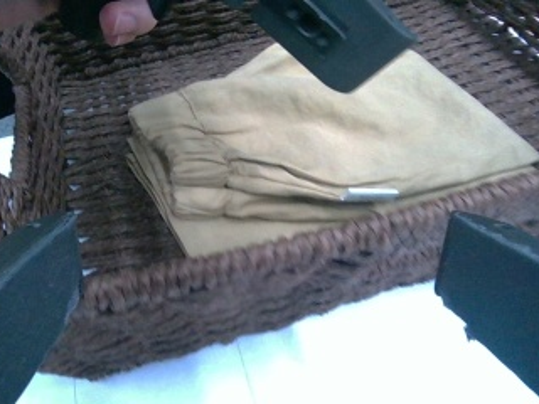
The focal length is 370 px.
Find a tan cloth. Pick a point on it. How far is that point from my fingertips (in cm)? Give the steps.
Where the fingertips would meet: at (252, 222), depth ≈ 11.2 cm
Tan cloth: at (304, 143), depth ≈ 24.0 cm
Ahead = object depth − fingertip depth = 24.0 − 11.2 = 12.8 cm
Right of the fingertips ≈ 4.4 cm
Down from the fingertips ≈ -4.4 cm
Straight-line distance = √(ahead² + right² + down²) = √(12.8² + 4.4² + (-4.4)²) = 14.2 cm
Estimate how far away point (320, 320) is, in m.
0.204
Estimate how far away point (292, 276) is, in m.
0.126
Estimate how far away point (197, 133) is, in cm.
24.0
